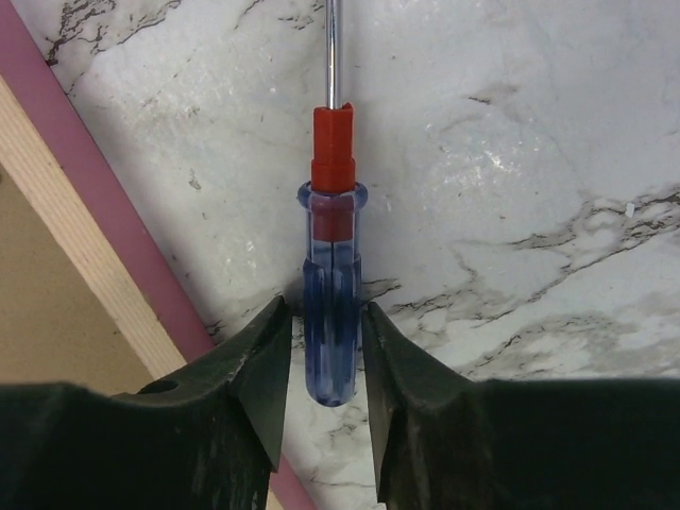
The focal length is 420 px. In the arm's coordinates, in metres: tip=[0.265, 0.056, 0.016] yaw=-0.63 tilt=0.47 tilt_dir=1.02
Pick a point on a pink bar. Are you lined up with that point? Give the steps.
Pink bar: pixel (24, 69)
Where the gripper would land: (327, 312)
Gap right in the image ≈ -0.078 m
Gap up in the image ≈ 0.081 m
Image right, in the arm's axes = (cos(yaw), sin(yaw)) = (cos(-0.63), sin(-0.63)) = (0.808, -0.589)
Image up, in the arm's axes = (-sin(yaw), cos(yaw)) = (0.589, 0.808)
Move = gap right × image right + gap up × image up = -0.078 × (0.808, -0.589) + 0.081 × (0.589, 0.808) = (-0.015, 0.111) m
Target = tip + move = (0.265, 0.056) + (-0.015, 0.111) = (0.250, 0.167) m
Length of the move = √((-0.015)² + 0.111²) = 0.112 m
Lined up (within 0.02 m)? 0.112 ≥ 0.02, so no
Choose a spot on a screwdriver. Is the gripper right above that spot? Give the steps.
Screwdriver: pixel (332, 199)
Where the gripper would land: (327, 312)
Gap right in the image ≈ 0.004 m
Gap up in the image ≈ 0.045 m
Image right, in the arm's axes = (cos(yaw), sin(yaw)) = (cos(-0.63), sin(-0.63)) = (0.808, -0.589)
Image up, in the arm's axes = (-sin(yaw), cos(yaw)) = (0.589, 0.808)
Move = gap right × image right + gap up × image up = 0.004 × (0.808, -0.589) + 0.045 × (0.589, 0.808) = (0.030, 0.034) m
Target = tip + move = (0.265, 0.056) + (0.030, 0.034) = (0.295, 0.090) m
Length of the move = √(0.030² + 0.034²) = 0.045 m
Lined up (within 0.02 m)? 0.045 ≥ 0.02, so no
